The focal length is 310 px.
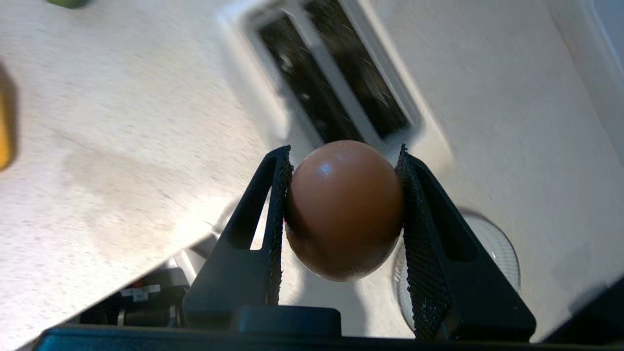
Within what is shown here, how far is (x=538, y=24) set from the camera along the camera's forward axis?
432 mm

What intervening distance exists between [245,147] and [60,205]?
0.736 feet

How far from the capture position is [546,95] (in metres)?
0.43

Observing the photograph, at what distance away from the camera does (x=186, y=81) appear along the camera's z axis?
0.38 m

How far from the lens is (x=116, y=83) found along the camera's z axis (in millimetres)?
368

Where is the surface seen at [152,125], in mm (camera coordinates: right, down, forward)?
(-193, -59, 372)

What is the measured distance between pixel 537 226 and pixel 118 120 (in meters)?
0.56

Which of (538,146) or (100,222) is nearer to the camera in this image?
(100,222)

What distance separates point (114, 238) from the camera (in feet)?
1.21

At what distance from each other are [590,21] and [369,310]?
19.26 inches

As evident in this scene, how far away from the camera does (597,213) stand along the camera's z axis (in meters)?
0.43

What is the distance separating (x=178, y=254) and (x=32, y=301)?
17.1cm

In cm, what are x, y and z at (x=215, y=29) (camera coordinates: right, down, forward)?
(-12.0, -17.6, 37.9)

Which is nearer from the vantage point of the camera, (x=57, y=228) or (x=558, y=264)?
(x=57, y=228)

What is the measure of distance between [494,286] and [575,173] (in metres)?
0.48

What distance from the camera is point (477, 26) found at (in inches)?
16.59

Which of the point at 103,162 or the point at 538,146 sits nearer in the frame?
the point at 103,162

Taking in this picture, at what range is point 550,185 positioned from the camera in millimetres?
427

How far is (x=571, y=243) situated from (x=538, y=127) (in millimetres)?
165

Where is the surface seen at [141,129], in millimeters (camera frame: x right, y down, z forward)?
(-206, -53, 371)

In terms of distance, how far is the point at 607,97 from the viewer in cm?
43.6
